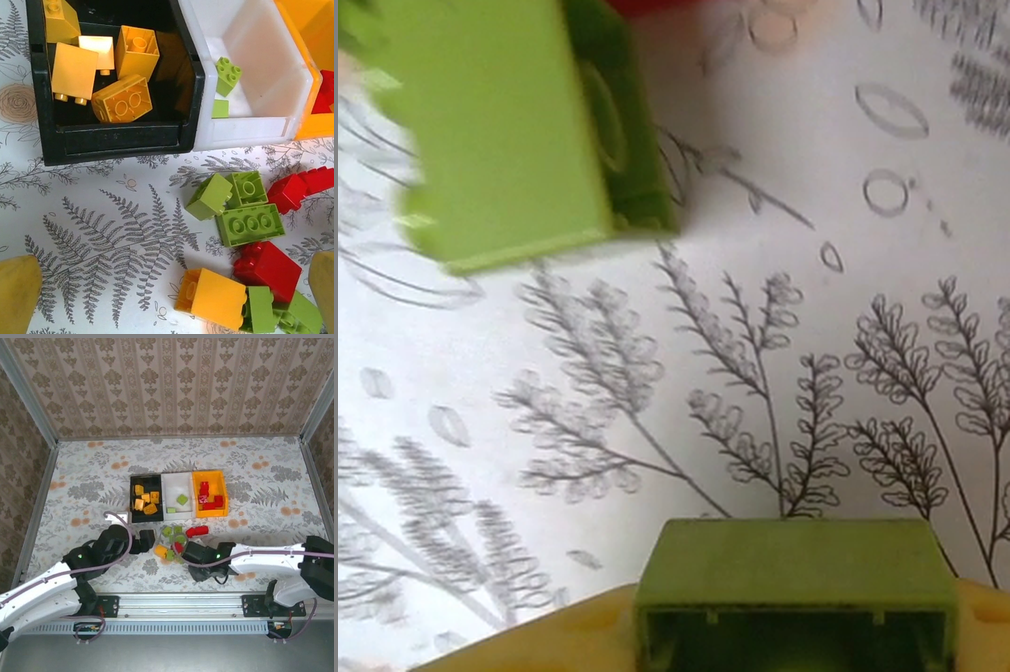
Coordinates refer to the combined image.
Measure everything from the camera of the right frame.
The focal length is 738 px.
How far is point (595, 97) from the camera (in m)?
0.085
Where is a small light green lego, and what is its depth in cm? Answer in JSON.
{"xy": [798, 629], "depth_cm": 7.8}
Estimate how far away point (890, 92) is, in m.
0.102
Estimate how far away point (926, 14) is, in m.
0.100
